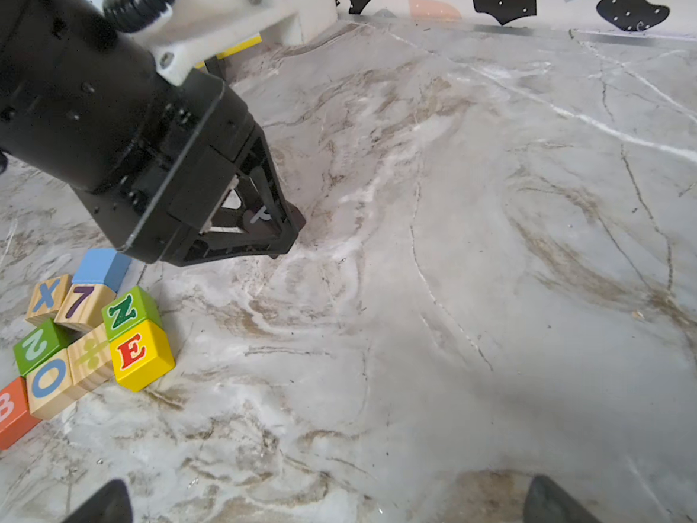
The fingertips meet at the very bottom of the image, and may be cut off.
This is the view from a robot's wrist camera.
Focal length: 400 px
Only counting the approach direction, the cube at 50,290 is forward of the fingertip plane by 0.195 meters.
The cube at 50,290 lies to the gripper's left.
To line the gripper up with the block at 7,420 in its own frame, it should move 0.199 meters left and 0.098 meters down.
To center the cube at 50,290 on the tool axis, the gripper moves 0.209 meters left and 0.056 meters down.
